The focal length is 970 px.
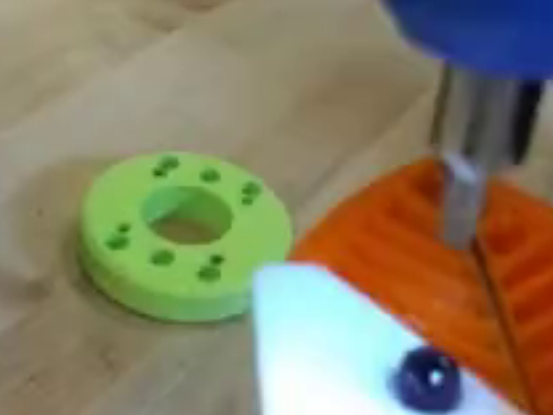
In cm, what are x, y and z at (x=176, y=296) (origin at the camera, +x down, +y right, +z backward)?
(3.3, -3.8, -36.7)

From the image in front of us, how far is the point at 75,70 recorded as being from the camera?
0.505m

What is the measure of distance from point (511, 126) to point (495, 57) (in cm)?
1.6

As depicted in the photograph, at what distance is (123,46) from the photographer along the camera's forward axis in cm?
53.2

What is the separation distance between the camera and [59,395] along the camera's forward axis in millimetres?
345

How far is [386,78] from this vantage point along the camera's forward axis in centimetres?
55.3

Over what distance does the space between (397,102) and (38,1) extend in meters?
0.216

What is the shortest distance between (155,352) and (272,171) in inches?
5.10

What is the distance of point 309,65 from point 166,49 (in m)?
0.082

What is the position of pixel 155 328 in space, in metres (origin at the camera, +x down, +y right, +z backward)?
(0.047, -0.047, -0.377)

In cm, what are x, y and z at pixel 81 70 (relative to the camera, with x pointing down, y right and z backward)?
(-7.3, -10.4, -50.6)

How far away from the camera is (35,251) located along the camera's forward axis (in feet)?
1.305

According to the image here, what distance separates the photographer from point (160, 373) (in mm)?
361

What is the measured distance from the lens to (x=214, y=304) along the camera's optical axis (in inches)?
14.59

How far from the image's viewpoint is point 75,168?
1.454ft

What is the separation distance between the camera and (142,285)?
0.368 metres

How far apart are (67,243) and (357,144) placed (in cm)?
16.5
